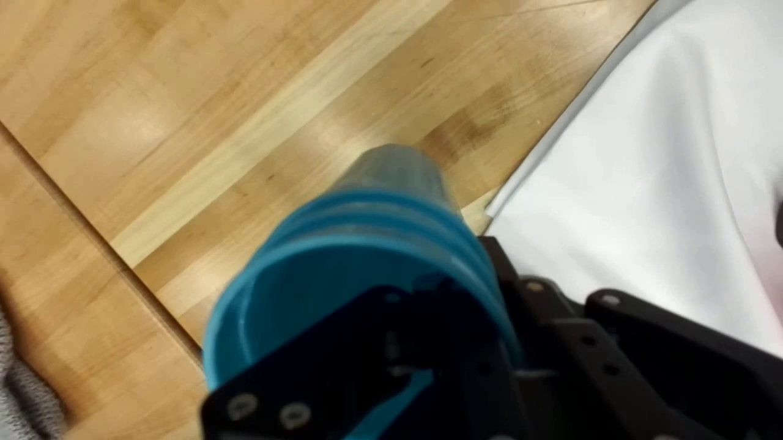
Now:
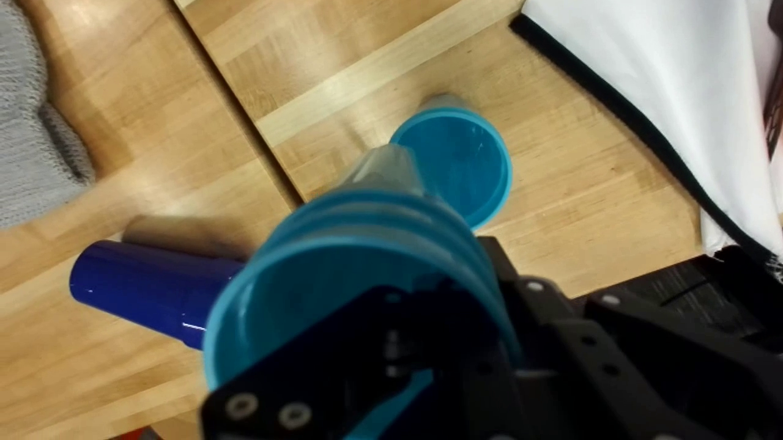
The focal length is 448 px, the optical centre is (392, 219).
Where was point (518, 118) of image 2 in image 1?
hidden
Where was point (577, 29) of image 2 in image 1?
[548, 263]
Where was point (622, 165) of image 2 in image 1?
hidden
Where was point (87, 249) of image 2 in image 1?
out of view
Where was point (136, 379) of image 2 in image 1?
out of view
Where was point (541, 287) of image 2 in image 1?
on the gripper
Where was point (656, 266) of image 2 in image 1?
out of view
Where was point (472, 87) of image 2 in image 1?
hidden
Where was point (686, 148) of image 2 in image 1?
hidden
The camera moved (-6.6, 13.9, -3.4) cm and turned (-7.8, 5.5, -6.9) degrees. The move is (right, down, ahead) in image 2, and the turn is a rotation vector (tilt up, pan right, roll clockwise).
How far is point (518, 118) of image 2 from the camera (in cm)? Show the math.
Match in image 1: hidden, so can't triangulate
Depth by eye ≈ 36.5 cm
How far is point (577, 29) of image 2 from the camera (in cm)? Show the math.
Match in image 1: (548, 263)
Lens distortion: small
With the camera's turn undone = (548, 263) rotated by (7.8, -5.5, 6.9) degrees = (498, 217)
Parallax in y = 217 - 29 = 188 px
Pixels from centre = 217 - 219 = -2 px
Depth = (focal length × move down - pixels from centre × move ahead) / parallax = (448 × 13.9 - (-2) × (-3.4)) / 188 = (6227.2 - 6.8) / 188 = 6220.4 / 188 = 33.1 cm
